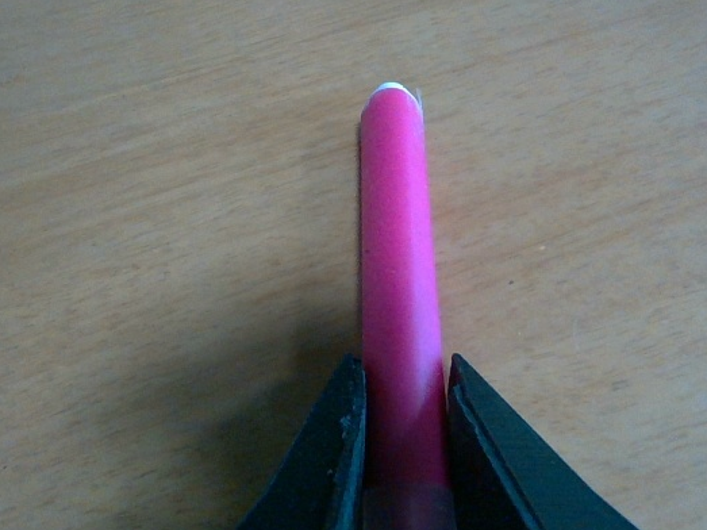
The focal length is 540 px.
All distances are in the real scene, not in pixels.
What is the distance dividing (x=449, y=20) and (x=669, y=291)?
0.346 feet

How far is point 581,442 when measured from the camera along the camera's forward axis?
0.331ft

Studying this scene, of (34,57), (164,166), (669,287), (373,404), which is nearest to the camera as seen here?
(373,404)

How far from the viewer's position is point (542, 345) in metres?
0.112

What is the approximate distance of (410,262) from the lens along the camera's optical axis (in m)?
0.109

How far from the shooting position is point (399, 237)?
112 mm

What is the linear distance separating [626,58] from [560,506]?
141 mm

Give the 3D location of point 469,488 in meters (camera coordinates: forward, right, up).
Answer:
(0.081, 0.018, -0.034)

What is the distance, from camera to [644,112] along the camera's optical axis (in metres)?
0.148

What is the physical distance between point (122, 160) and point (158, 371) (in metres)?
0.062

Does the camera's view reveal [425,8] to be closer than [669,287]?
No

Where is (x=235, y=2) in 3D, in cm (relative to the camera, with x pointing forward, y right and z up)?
(17.8, -3.9, 8.7)

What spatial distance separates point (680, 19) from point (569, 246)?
0.099 m

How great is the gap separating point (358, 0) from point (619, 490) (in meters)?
0.158

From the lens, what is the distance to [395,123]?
0.129 meters

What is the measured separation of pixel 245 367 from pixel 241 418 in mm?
11

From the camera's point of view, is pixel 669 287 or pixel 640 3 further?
pixel 640 3

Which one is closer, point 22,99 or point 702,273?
point 702,273

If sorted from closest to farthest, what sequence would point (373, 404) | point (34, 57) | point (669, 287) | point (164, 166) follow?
point (373, 404), point (669, 287), point (164, 166), point (34, 57)

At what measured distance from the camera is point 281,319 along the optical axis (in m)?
0.116

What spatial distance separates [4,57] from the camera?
0.166 m

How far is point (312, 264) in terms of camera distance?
12.3 cm

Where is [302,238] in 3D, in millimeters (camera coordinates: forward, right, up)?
(126, -12, 6)
